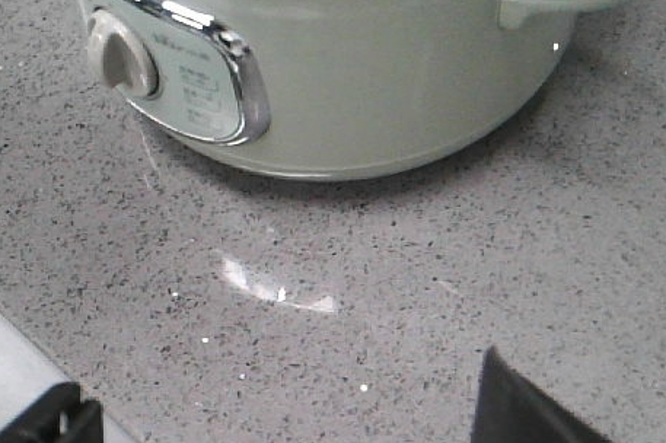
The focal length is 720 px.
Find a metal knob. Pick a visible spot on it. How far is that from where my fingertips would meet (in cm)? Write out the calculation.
Where the fingertips would meet: pixel (287, 429), depth ≈ 11.7 cm
Metal knob: pixel (117, 53), depth ≈ 29.4 cm
Ahead = object depth − fingertip depth = 29.4 − 11.7 = 17.7 cm
Right of the fingertips ≈ -6.5 cm
Down from the fingertips ≈ -10.5 cm
Straight-line distance = √(ahead² + right² + down²) = √(17.7² + (-6.5)² + (-10.5)²) = 21.6 cm
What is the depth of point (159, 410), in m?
0.309
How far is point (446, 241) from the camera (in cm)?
33.8
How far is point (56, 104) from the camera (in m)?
0.406
